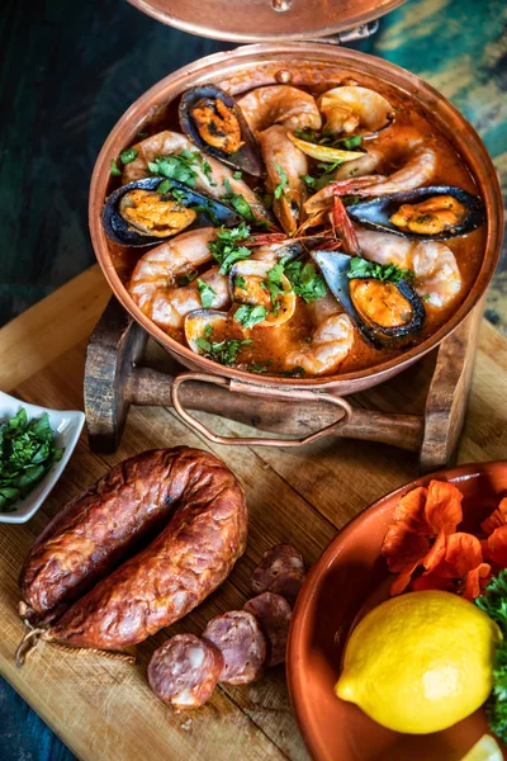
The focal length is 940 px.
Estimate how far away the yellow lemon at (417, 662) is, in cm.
196.6
